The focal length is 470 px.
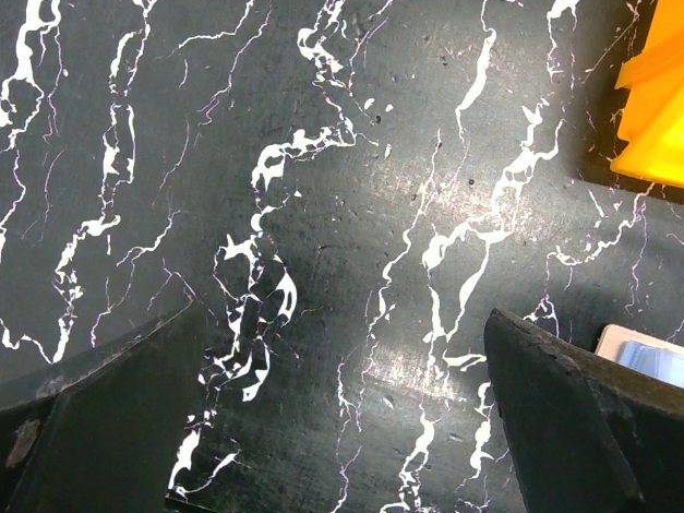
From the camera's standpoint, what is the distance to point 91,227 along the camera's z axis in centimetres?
27.2

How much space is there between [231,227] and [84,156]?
0.307ft

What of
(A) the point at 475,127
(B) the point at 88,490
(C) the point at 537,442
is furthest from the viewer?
(A) the point at 475,127

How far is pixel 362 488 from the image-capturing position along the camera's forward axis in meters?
0.276

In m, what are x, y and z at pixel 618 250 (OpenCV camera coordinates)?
(0.160, -0.004, 0.269)

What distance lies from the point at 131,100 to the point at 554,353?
26.0 cm

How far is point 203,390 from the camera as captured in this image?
275mm

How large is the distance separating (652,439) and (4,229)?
0.319 meters

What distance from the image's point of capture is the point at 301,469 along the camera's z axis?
0.276m

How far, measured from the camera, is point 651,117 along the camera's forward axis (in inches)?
8.64

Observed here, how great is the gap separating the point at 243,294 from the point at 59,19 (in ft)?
0.615

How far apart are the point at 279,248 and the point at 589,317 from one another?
18.4 centimetres

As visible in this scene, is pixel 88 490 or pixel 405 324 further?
pixel 405 324

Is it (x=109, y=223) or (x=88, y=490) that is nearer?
(x=88, y=490)

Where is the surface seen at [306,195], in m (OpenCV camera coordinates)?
(-0.020, -0.034, 0.270)

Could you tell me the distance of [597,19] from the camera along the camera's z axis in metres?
0.265

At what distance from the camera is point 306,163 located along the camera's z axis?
27.0 centimetres

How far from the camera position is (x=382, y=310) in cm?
27.2

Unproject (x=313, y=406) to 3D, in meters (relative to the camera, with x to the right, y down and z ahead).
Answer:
(-0.016, 0.088, 0.275)

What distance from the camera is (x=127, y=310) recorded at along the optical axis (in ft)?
0.899

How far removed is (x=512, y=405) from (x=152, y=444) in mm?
91

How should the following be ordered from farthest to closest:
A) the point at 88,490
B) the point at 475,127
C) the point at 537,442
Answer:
the point at 475,127, the point at 537,442, the point at 88,490

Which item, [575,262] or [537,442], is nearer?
[537,442]
